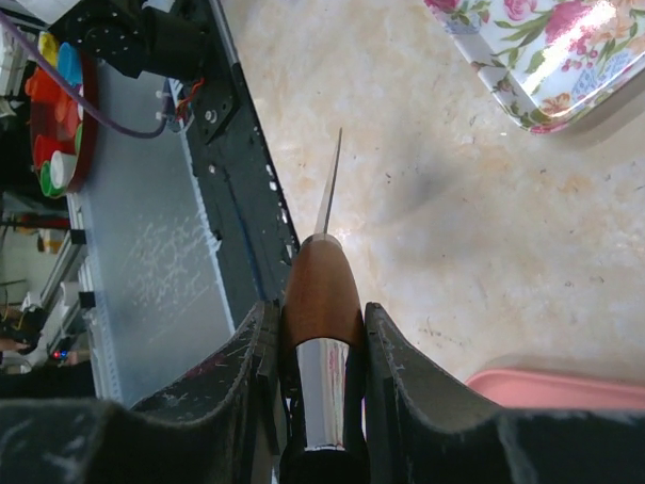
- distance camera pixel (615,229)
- 214 mm.
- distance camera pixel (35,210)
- 2846 mm.
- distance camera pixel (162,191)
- 586 mm.
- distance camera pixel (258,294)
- 426 mm.
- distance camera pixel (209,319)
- 494 mm.
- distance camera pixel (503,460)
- 35 mm.
